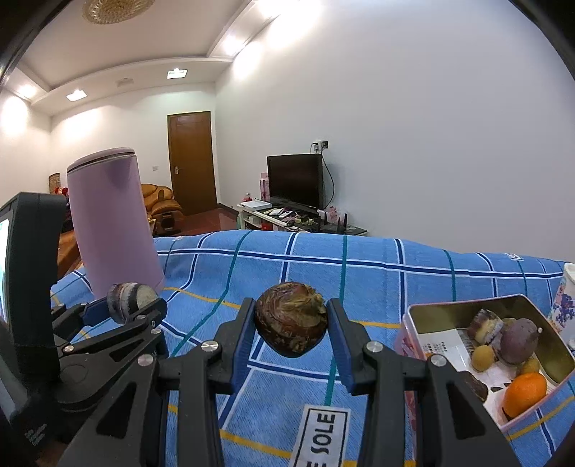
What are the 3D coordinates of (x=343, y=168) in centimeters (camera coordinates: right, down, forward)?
(40.9, -60.3, 157.6)

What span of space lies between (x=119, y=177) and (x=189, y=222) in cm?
379.9

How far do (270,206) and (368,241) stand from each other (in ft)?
6.584

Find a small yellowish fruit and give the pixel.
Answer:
(482, 356)

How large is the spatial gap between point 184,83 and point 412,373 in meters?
5.075

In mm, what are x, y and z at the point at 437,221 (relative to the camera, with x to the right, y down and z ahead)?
(857, -153, 1074)

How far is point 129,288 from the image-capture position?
0.146 m

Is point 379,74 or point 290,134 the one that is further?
point 290,134

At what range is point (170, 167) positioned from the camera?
366.4cm

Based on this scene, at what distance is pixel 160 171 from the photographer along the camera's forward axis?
11.699 feet

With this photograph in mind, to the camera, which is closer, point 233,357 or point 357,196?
point 233,357

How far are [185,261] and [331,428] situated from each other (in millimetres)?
328

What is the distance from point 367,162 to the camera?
4.550ft

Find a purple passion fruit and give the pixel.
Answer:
[519,341]

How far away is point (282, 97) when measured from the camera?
192.3cm

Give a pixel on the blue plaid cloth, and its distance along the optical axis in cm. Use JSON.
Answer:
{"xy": [359, 266], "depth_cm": 27.6}

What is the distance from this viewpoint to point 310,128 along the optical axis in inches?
68.61

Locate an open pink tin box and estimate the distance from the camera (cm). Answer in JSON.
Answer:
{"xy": [449, 309], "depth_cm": 18.4}

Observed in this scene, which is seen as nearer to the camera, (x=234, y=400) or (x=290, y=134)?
(x=234, y=400)

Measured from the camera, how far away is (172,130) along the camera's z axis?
3427 millimetres

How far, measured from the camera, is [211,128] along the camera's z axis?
384.3 centimetres
